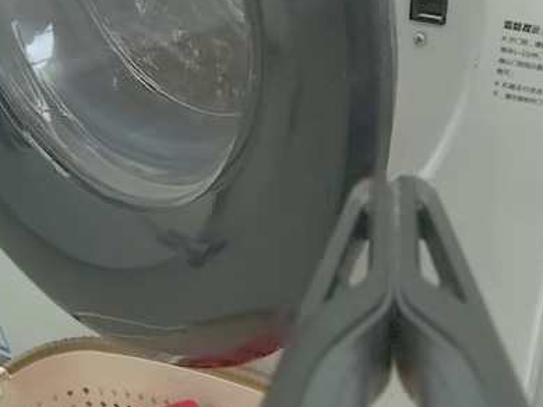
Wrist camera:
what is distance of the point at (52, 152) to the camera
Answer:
about 55.6 centimeters
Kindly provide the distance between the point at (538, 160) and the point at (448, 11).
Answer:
about 10.0 centimeters
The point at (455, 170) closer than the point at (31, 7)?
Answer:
yes
